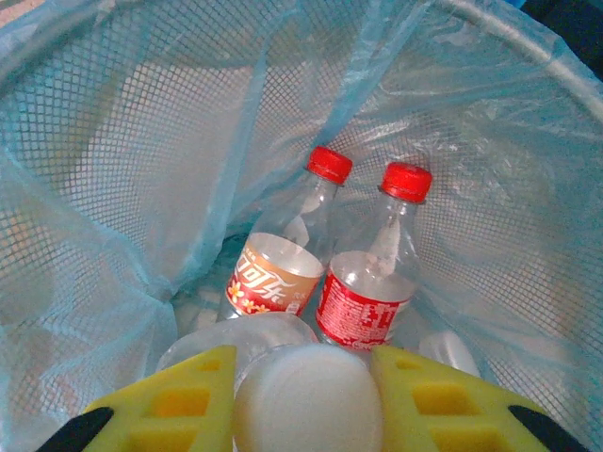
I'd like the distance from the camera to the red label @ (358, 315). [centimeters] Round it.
25cm.
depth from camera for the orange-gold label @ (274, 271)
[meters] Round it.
0.25m.
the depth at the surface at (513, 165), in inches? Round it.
7in.
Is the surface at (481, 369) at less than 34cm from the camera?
Yes.
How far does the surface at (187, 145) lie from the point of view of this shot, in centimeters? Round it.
20cm.
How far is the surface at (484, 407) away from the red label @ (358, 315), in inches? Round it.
7in.
